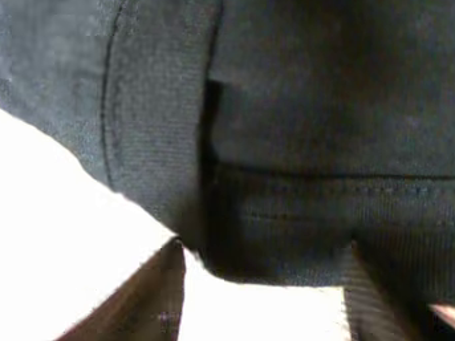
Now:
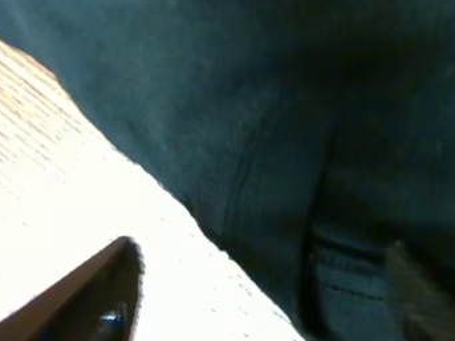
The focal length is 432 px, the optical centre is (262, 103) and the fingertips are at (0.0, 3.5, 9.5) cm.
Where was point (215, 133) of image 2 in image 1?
[63, 52]
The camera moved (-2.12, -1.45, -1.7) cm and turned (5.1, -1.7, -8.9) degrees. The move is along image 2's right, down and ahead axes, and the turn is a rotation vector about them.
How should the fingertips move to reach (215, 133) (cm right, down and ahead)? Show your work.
In image 1: (63, 52)
Lens distortion: small
With the camera's turn undone = (63, 52) rotated by (-5.1, 1.7, 8.9) degrees = (87, 62)
Parallax in x = 87 - 215 = -128 px
Pixels from centre = 87 - 262 = -175 px
Depth = (focal length × move right - pixels from centre × move ahead) / parallax = (432 × (-2.12) - (-175) × (-1.7)) / (-128) = (-915.84 - 297.5) / (-128) = -1213.34 / (-128) = 9.5 cm
Right of the camera = (x - centre x) × depth / focal length = (215 - 262) × 9.5 / 432 = -1.0 cm
Down from the camera = (y - centre y) × depth / focal length = (133 - 103) × 9.5 / 432 = 0.7 cm
From the fingertips = (right, down, depth) - fingertips = (-1.0, 0.7, 9.5) - (0.0, 3.5, 9.5) = (-1.0, -2.8, 0.0) cm
Between the fingers? no
